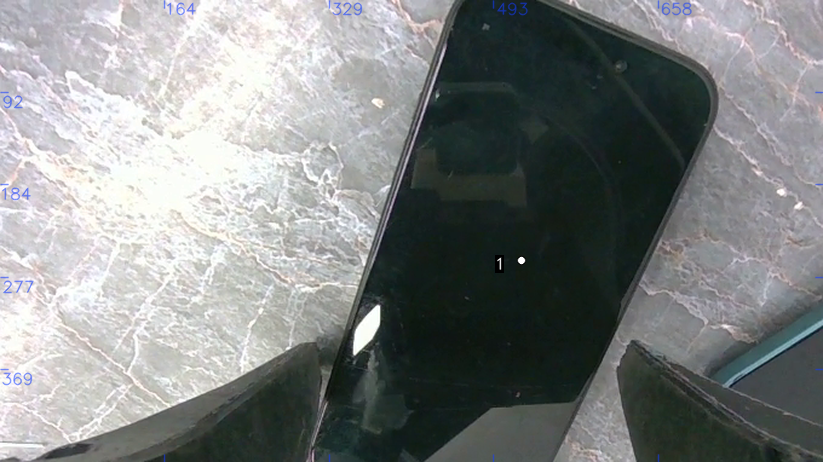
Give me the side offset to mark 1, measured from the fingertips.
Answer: right by 0.014 m
